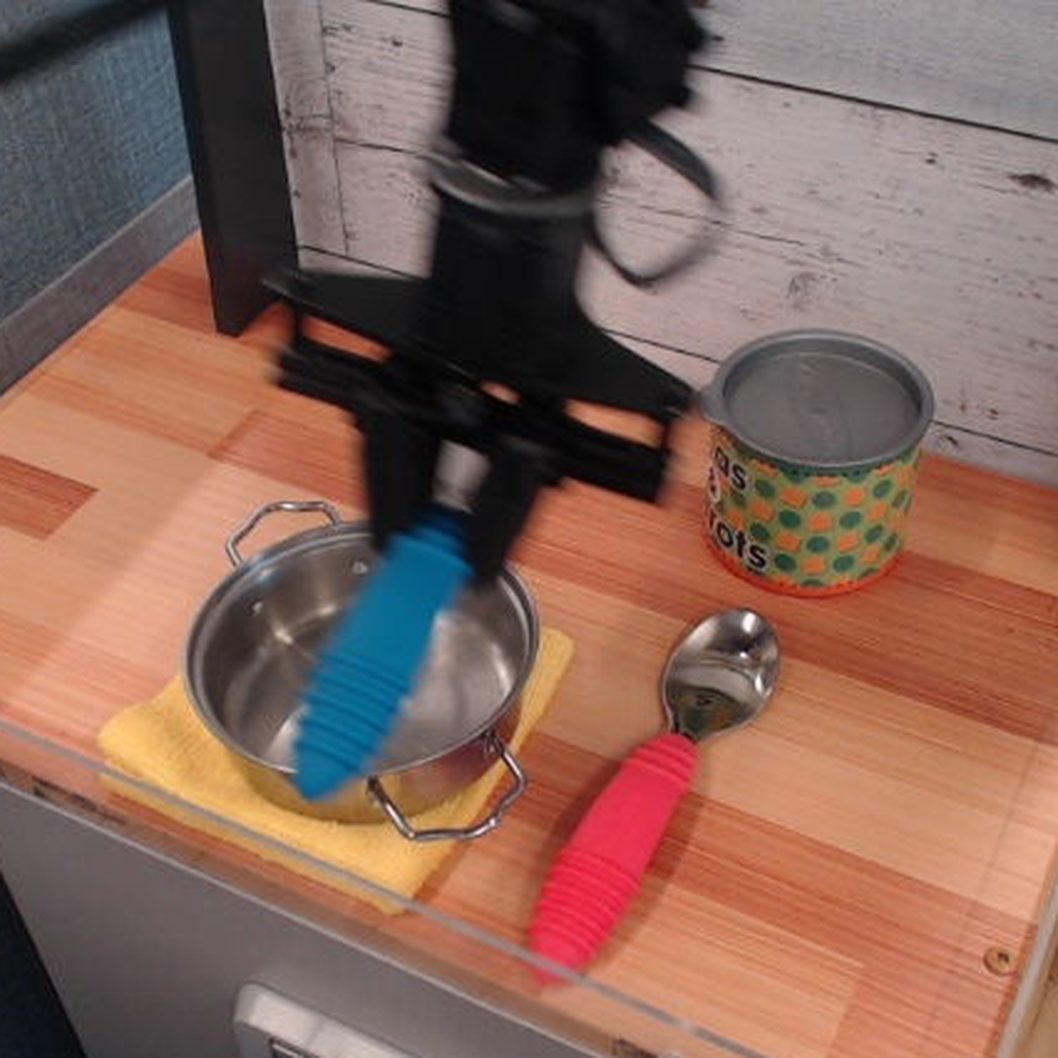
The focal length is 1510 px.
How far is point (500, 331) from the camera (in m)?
0.34
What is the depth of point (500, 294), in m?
0.33
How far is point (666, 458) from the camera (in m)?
0.36
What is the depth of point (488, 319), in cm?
33.6
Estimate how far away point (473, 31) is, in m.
0.30
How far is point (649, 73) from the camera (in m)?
0.30
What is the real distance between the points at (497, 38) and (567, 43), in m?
0.02
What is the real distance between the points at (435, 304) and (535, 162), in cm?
4.4
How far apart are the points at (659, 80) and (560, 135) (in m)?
0.03
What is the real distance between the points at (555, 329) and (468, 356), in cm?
2.4
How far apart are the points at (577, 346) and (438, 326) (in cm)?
3.5
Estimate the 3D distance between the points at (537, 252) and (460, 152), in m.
0.03
